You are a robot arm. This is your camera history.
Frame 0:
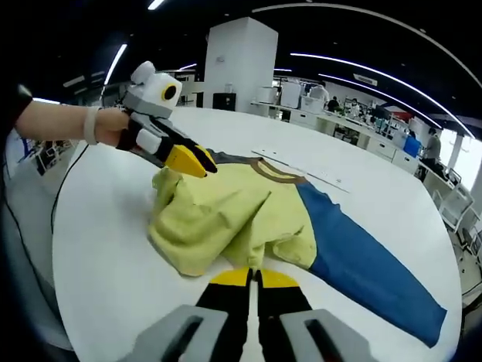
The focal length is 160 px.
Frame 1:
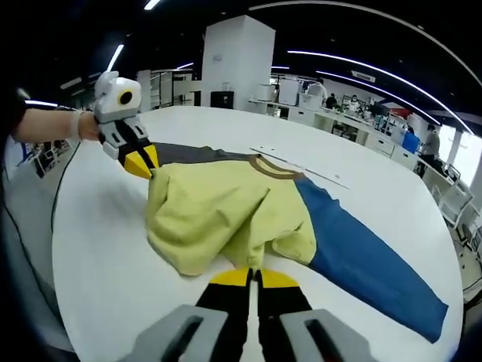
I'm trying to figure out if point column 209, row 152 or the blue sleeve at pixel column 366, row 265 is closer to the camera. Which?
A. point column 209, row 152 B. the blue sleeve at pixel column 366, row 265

B

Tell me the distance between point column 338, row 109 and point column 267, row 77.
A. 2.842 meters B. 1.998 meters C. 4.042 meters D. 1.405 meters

A

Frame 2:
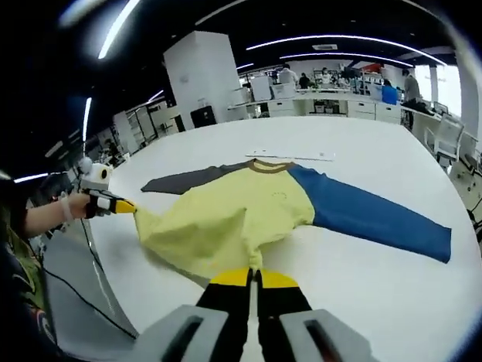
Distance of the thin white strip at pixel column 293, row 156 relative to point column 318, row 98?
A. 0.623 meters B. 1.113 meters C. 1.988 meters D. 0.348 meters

C

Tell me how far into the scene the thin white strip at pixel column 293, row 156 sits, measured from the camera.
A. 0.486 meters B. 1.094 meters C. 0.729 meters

A

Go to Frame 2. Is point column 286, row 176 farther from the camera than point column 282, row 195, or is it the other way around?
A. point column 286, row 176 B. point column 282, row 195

A

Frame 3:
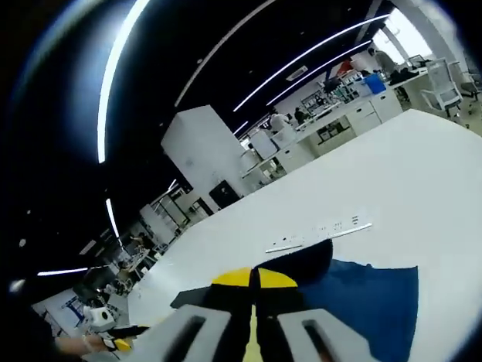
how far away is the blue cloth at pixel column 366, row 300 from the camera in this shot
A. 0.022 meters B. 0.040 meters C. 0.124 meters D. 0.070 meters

C

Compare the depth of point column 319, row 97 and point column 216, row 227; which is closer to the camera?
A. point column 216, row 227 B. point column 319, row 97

A

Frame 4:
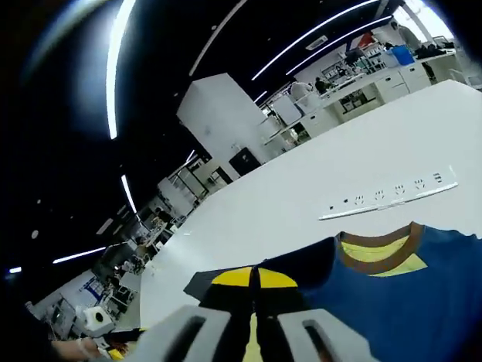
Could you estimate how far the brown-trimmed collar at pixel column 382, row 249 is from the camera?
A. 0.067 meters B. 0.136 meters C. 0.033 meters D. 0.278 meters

B

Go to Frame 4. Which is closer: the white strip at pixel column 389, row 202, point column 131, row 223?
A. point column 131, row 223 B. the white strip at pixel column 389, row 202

B

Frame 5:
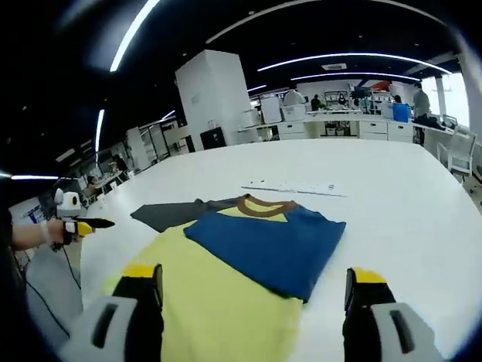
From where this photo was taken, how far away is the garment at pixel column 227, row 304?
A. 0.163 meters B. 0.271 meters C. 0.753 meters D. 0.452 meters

A

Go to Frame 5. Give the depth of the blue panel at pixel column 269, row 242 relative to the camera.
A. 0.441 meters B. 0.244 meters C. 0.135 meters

B

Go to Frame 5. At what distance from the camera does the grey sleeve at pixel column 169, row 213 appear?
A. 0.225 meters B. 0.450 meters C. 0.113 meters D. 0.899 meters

B

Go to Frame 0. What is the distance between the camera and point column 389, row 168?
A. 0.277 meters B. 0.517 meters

B

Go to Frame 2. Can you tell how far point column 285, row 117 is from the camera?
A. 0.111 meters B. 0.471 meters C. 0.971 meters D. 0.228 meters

C

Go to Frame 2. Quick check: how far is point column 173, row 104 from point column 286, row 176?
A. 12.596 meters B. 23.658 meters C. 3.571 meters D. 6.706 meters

C

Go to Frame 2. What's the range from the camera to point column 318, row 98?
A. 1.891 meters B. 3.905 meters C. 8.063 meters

A

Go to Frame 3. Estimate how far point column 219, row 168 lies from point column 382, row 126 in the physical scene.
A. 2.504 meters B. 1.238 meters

A

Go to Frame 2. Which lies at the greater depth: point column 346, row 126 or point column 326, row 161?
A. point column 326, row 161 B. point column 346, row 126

B

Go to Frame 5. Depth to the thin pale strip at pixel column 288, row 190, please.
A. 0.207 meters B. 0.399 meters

B

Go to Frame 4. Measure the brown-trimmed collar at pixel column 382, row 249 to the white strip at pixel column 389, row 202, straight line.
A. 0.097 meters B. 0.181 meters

A

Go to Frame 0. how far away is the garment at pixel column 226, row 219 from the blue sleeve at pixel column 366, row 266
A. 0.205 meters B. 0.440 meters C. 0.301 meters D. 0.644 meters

A

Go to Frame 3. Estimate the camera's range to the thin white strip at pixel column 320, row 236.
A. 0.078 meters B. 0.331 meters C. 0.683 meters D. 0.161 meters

B

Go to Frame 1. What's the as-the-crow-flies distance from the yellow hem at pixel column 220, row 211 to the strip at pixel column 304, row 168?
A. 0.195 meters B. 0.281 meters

B

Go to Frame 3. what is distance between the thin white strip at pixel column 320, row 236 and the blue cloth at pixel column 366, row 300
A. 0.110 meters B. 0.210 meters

B

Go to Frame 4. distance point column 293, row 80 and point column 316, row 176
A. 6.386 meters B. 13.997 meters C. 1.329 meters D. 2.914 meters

A

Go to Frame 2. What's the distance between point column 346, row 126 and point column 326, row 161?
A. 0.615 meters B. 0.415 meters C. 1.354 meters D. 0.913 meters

B

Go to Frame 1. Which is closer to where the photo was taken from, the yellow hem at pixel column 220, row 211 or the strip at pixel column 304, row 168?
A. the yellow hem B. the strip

A

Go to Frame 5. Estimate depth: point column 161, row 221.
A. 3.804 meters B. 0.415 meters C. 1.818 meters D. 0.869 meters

B

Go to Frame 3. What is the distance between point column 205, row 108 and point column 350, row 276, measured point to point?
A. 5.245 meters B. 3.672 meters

B

